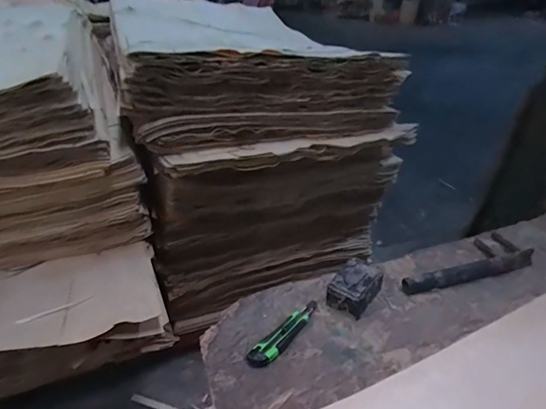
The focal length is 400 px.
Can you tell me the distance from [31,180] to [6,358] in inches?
22.30

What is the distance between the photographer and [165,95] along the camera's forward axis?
1.037 meters

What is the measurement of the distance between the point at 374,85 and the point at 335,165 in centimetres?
27.6

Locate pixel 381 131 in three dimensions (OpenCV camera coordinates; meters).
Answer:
(0.356, -0.241, 1.298)

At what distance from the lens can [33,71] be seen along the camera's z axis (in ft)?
3.345

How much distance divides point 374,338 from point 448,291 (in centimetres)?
20.9

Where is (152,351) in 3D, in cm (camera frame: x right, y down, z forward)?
(-43.0, 52.5, 141.5)

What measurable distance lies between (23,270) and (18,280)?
0.113ft

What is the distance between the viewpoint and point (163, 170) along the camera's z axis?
1070 millimetres

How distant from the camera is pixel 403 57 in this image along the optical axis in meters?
1.222

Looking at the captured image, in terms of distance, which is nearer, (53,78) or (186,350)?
(53,78)

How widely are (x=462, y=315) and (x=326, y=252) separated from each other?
31.84 inches

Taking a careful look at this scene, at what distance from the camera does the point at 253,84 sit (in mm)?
1105

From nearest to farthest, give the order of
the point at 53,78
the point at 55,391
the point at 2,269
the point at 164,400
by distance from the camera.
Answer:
the point at 53,78 < the point at 2,269 < the point at 55,391 < the point at 164,400

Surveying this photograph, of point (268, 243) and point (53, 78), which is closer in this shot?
point (53, 78)

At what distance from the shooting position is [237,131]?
1.147m

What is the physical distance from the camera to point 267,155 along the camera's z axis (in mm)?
1104

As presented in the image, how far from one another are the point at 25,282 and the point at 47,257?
0.092 m

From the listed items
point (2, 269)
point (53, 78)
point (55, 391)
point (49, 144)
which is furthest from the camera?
point (55, 391)

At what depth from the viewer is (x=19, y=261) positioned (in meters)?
1.059

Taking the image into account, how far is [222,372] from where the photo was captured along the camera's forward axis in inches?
26.95

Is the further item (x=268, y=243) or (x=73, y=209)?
(x=268, y=243)

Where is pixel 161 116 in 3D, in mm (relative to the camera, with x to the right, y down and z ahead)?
(-302, -238, 1068)
